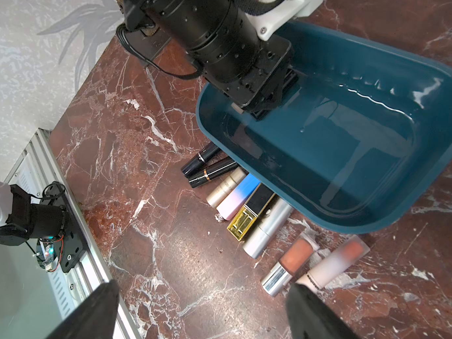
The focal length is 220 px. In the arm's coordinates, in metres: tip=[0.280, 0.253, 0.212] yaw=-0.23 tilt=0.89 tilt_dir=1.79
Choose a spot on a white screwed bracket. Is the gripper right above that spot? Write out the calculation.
White screwed bracket: pixel (302, 2)
Where the gripper would land: (279, 262)
Offset right in the picture ~ 0.061 m
Offset up in the picture ~ 0.225 m
Picture right, in the arm's axes = (cos(yaw), sin(yaw)) = (cos(-0.23), sin(-0.23)) = (0.974, -0.228)
Picture up, in the arm's axes = (-sin(yaw), cos(yaw)) = (0.228, 0.974)
Move = offset right * picture right + offset up * picture up = 0.061 * (0.974, -0.228) + 0.225 * (0.228, 0.974) = (0.111, 0.205) m
New position = tip + move = (0.280, 0.253) + (0.111, 0.205) = (0.391, 0.458) m
Distance to move = sqrt(0.111**2 + 0.205**2) = 0.233 m
Lined up (within 0.02 m)? 0.233 >= 0.02, so no
